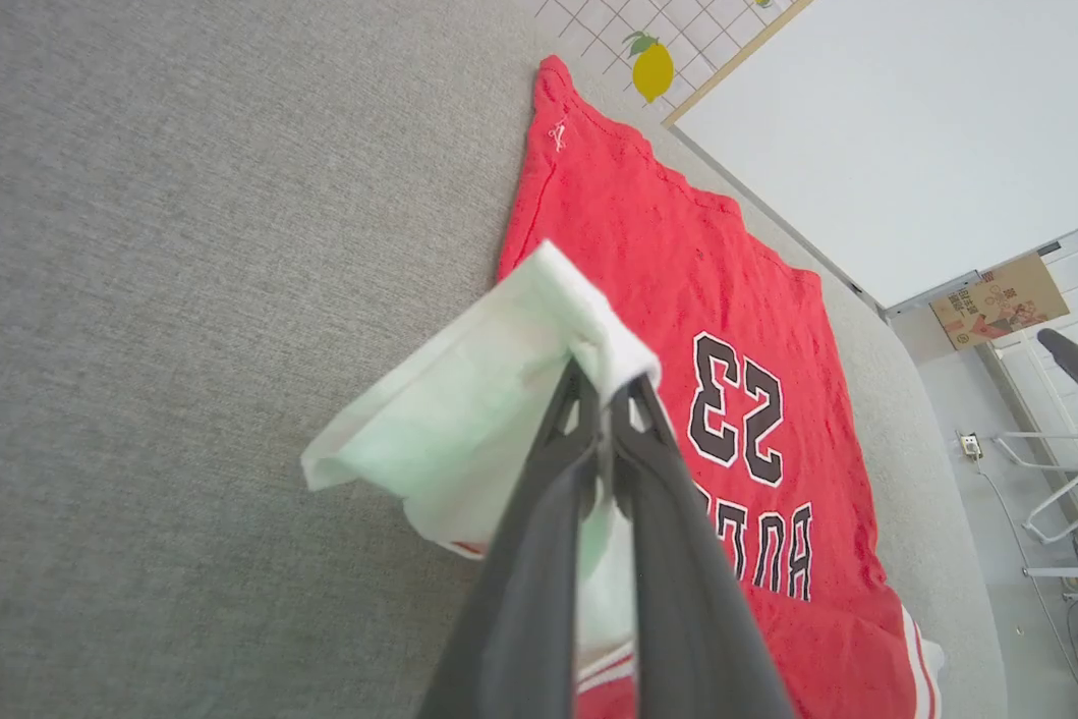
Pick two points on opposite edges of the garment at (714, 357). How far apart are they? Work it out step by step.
True span ≈ 41.1 cm
Endpoints: (534, 96), (933, 676)
Apparent span = √((933 - 534)² + (676 - 96)²) = 704 px
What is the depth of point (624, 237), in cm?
28.8
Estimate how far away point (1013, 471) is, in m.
2.395
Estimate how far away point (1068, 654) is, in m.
1.940
